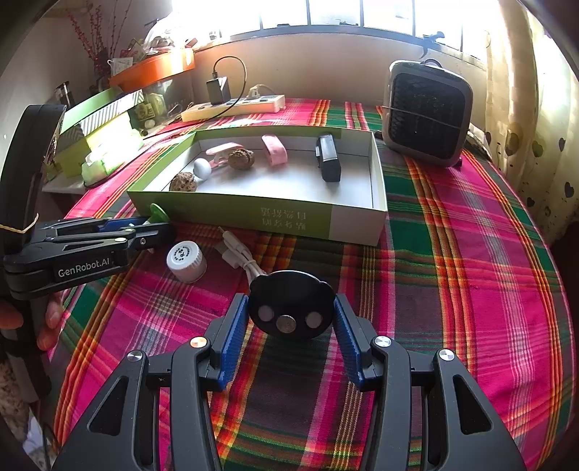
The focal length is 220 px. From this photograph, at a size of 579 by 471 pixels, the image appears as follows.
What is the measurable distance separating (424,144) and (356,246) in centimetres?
18.7

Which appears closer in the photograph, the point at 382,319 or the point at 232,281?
the point at 382,319

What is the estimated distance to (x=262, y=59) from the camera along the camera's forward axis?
475 mm

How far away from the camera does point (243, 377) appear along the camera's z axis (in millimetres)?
108

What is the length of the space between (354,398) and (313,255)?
3.98 inches

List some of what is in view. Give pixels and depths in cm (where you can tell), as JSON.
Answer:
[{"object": "small grey heater", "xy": [429, 114], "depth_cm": 19.5}, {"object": "curtain", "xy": [536, 109]}, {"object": "orange shelf", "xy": [156, 69]}]

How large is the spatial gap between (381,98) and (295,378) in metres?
0.639

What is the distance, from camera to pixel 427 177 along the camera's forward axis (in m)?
0.222

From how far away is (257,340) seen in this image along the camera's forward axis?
0.123 m

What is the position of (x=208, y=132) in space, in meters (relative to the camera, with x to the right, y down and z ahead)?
(-0.112, -0.154, 0.271)

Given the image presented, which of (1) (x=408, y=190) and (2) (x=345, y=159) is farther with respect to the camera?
(2) (x=345, y=159)

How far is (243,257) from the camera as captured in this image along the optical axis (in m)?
0.153

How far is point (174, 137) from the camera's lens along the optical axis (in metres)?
0.373

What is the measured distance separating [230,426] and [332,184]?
0.216m

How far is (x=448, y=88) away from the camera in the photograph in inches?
6.21

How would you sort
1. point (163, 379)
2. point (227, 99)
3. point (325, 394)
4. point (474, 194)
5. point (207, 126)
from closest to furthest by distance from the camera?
point (163, 379), point (325, 394), point (474, 194), point (207, 126), point (227, 99)

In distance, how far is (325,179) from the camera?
0.707ft

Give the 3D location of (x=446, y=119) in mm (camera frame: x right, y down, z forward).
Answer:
(188, -147, 184)
